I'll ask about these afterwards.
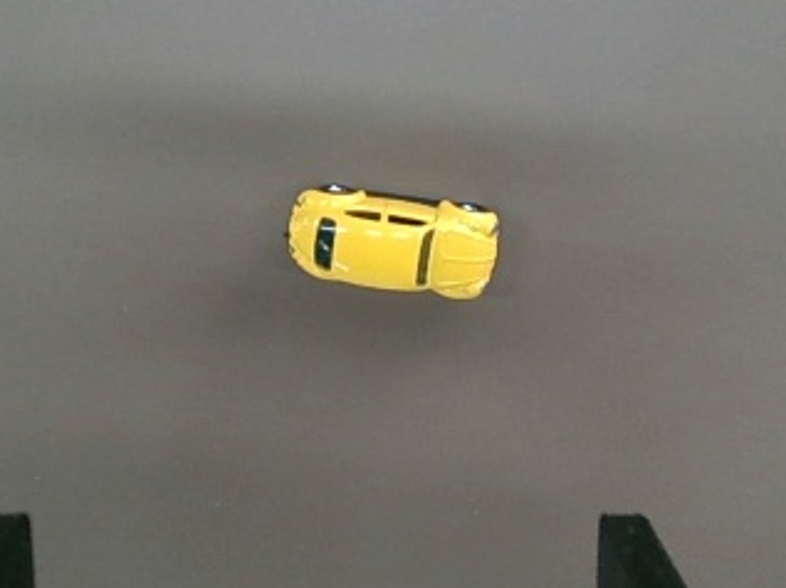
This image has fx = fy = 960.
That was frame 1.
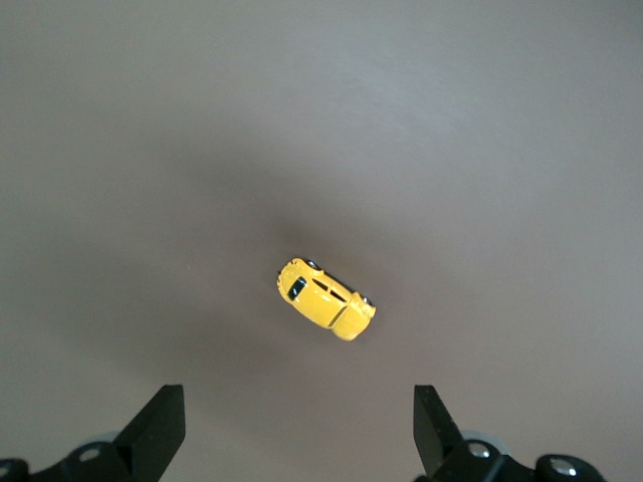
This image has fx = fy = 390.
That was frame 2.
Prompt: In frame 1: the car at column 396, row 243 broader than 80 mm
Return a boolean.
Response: false

